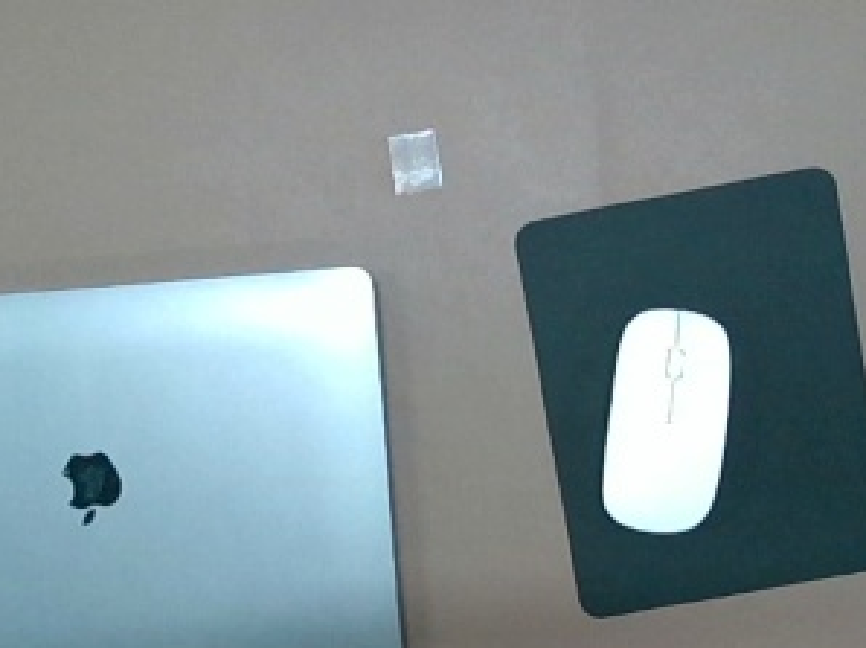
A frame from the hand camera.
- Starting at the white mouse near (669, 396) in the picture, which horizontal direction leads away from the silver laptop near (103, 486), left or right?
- right
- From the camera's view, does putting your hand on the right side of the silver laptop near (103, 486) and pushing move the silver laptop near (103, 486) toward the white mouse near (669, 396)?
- no
